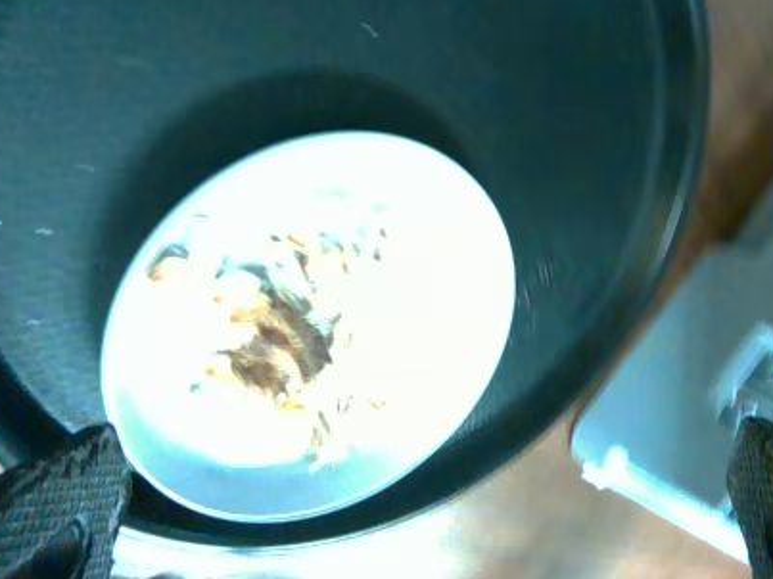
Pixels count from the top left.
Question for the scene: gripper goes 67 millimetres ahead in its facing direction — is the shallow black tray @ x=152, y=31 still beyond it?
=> yes
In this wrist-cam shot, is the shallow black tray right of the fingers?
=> no
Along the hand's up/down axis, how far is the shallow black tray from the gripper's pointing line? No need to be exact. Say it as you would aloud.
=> up by forty-one millimetres
